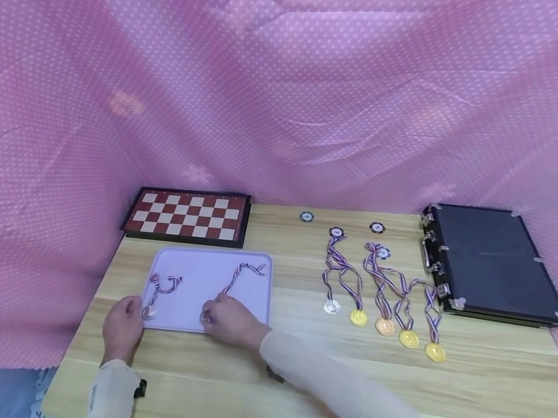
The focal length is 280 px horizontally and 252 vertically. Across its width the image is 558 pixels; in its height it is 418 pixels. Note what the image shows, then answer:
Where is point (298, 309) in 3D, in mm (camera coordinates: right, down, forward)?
(42, 251, 636)

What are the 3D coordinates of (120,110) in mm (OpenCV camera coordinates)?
(-335, -230, 558)

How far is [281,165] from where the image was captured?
2.162ft

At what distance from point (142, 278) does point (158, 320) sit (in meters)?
0.124

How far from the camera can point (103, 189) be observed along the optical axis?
65.5cm

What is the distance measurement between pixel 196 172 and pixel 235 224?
19.0 centimetres

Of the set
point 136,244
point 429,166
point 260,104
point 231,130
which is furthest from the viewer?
point 136,244

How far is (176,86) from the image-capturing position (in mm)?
490

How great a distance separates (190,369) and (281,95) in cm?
60.9

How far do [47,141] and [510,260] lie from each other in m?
1.031

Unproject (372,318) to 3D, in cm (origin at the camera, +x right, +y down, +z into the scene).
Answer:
(20.3, 26.6, 63.7)

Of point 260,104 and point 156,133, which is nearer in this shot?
point 260,104

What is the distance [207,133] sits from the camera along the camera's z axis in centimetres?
59.1

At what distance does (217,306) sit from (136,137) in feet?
1.521

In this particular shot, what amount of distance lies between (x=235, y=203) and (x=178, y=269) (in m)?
0.245

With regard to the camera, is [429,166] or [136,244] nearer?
[429,166]

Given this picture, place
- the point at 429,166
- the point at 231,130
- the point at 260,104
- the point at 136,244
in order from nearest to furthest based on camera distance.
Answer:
the point at 260,104
the point at 231,130
the point at 429,166
the point at 136,244

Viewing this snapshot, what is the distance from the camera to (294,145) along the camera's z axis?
588 millimetres

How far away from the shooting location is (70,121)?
52.8 centimetres

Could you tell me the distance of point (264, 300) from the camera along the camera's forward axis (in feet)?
2.112

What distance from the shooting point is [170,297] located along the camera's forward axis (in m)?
0.643

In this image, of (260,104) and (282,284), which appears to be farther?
(282,284)

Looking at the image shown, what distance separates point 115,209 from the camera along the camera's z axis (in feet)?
2.371
